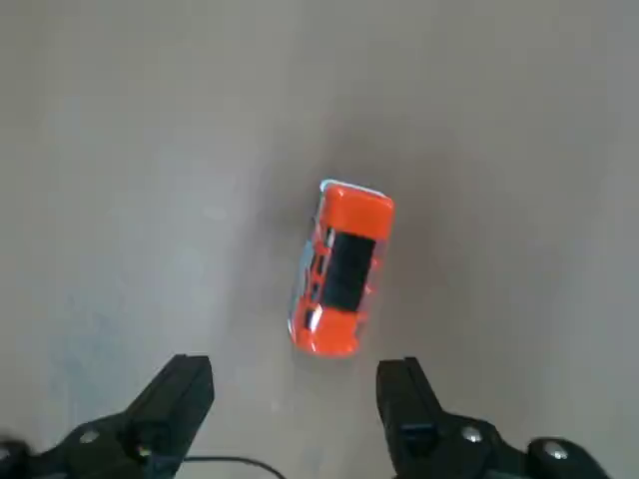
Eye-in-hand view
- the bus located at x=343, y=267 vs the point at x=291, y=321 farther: the point at x=291, y=321
